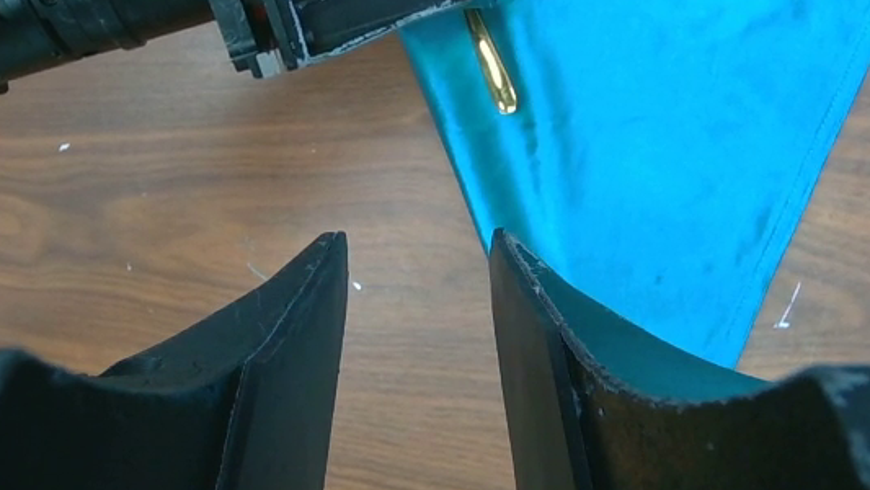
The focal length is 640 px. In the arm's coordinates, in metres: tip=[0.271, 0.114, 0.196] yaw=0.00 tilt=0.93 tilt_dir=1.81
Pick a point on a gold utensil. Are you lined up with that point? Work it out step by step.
Gold utensil: pixel (495, 74)
Where the gripper would land if it went straight down: (527, 211)
Gap right in the picture ≈ -0.015 m
Gap up in the picture ≈ 0.068 m
Picture right, in the arm's axes = (cos(yaw), sin(yaw)) = (cos(0.00), sin(0.00)) = (1.000, 0.000)
Picture up, in the arm's axes = (-sin(yaw), cos(yaw)) = (0.000, 1.000)
Move = gap right × picture right + gap up × picture up = -0.015 × (1.000, 0.000) + 0.068 × (0.000, 1.000) = (-0.015, 0.068) m
Target = tip + move = (0.271, 0.114) + (-0.015, 0.068) = (0.256, 0.182) m
Length of the move = √((-0.015)² + 0.068²) = 0.070 m
Lined up (within 0.02 m)? 0.070 ≥ 0.02, so no
